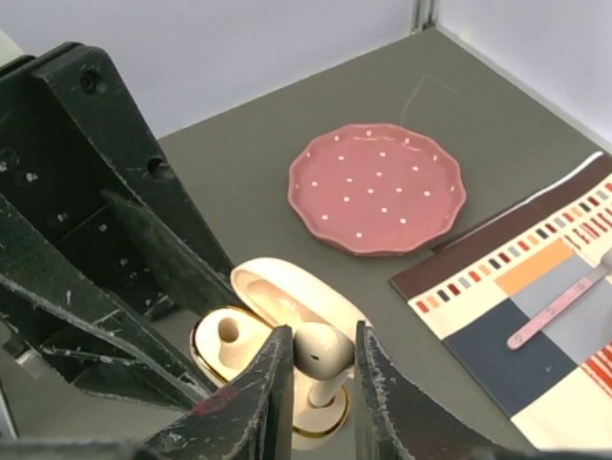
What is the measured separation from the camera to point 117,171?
177 millimetres

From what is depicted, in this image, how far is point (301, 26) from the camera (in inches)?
30.47

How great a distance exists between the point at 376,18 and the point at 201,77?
0.289 metres

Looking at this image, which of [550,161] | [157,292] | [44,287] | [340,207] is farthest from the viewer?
[550,161]

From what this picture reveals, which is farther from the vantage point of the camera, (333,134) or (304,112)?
(304,112)

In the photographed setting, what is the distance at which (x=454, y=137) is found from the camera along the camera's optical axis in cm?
67.8

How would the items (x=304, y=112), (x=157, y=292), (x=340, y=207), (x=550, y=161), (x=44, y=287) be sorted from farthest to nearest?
1. (x=304, y=112)
2. (x=550, y=161)
3. (x=340, y=207)
4. (x=157, y=292)
5. (x=44, y=287)

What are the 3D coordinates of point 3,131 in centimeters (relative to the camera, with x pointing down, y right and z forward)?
(-2.9, -9.1, 17.0)

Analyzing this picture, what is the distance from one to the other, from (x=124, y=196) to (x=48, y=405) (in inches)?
14.82

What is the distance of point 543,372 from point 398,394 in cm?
43.6

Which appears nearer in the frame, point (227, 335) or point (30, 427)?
point (227, 335)

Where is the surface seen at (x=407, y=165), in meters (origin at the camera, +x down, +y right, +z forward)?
(-0.075, 0.120, 0.633)

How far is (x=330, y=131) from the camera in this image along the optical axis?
2.268 feet

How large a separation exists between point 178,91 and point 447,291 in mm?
442

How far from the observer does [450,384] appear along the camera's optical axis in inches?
18.50

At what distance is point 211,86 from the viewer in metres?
0.755

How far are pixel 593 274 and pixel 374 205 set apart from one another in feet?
0.781

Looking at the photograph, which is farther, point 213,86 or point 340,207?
point 213,86

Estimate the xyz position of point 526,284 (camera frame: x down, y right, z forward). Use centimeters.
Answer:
(5.5, 22.3, 53.1)

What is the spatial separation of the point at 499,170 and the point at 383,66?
9.68 inches

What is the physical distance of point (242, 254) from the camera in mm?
575

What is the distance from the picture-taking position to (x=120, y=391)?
0.193 metres

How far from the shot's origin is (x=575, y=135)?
0.670 metres
